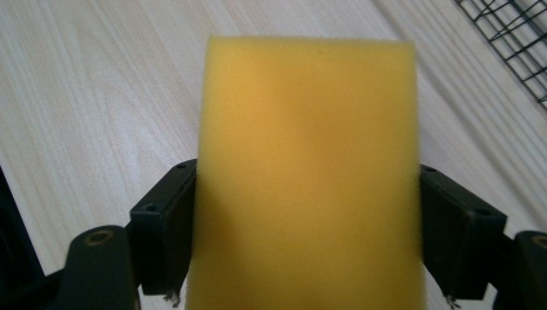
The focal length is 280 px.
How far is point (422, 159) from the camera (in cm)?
13.9
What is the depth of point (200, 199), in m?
0.084
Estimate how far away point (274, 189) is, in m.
0.083
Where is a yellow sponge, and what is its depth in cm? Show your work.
Position in the image: (307, 175)
Edge pixels: (198, 173), (418, 173)
Size in the image = 418 - 198 = 220 px
True size ≈ 6.7 cm
Depth = focal length · true size / size in the image = 280 · 6.7 / 220 = 8.5 cm
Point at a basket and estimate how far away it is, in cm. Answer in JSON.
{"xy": [516, 39], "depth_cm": 14.6}
